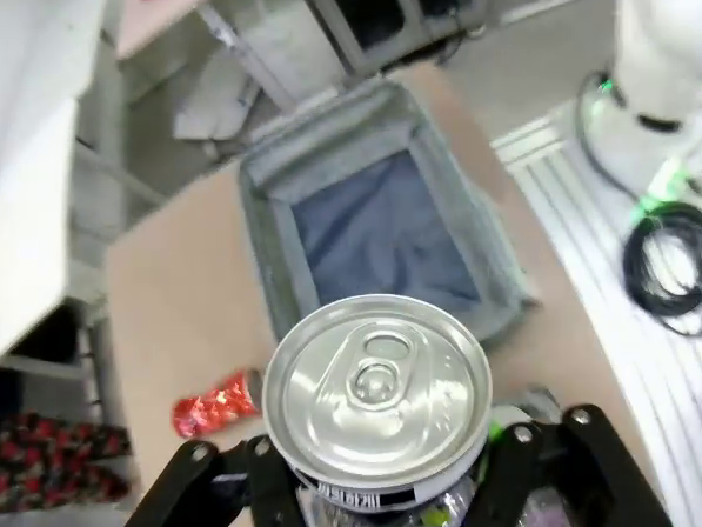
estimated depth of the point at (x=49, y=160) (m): 0.85
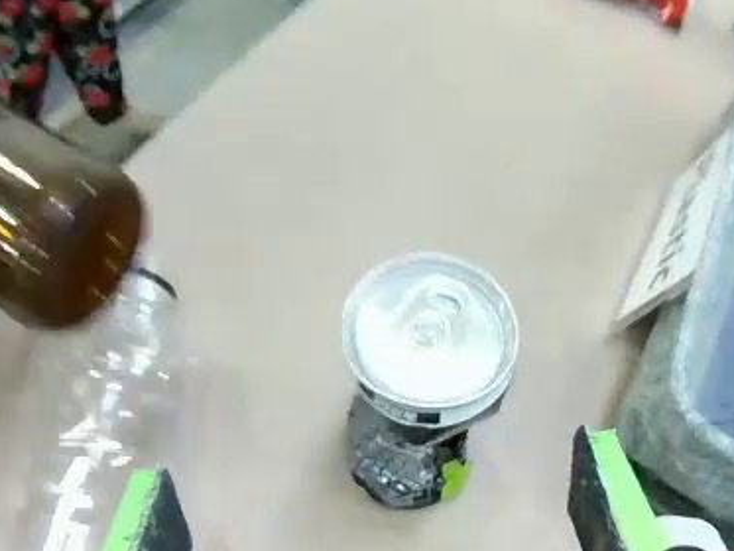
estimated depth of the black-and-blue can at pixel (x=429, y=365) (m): 0.21
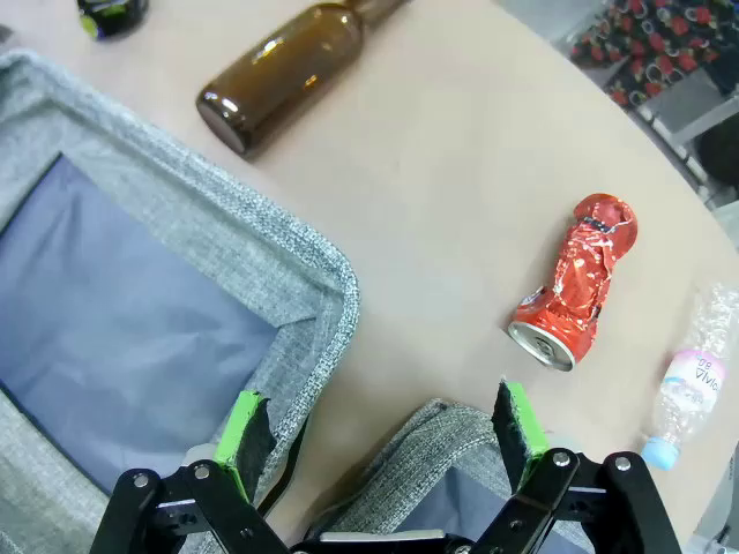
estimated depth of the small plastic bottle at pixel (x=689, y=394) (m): 0.27
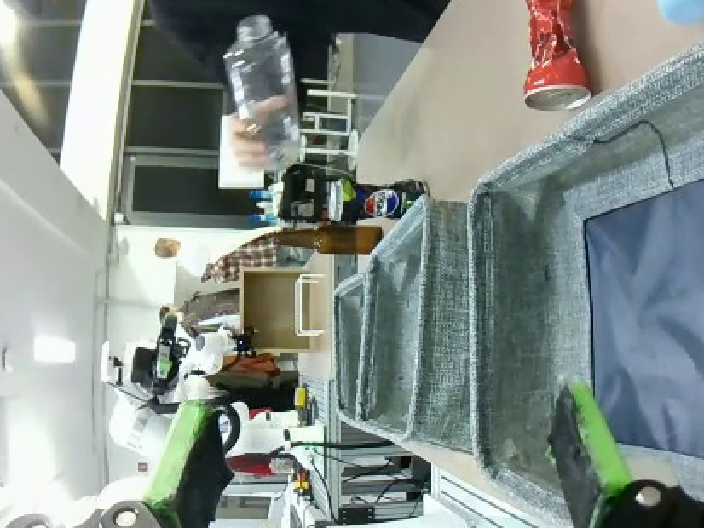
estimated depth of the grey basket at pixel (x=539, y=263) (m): 0.46
